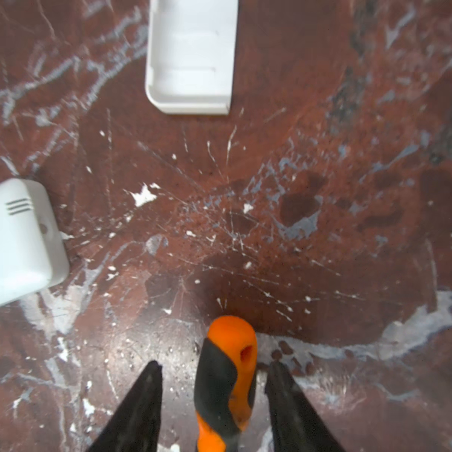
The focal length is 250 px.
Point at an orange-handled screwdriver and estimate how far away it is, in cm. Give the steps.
Position in the image: (224, 391)
Endpoints: (195, 383), (255, 385)
Size in pixels = √((255 − 195)² + (385 − 383)²) = 60 px
Actual size ≈ 2.5 cm
Distance = focal length × actual size / size in pixels = 250 × 2.5 / 60 = 10.4 cm
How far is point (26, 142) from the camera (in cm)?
13.9
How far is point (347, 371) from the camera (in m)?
0.113
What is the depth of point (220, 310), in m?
0.123
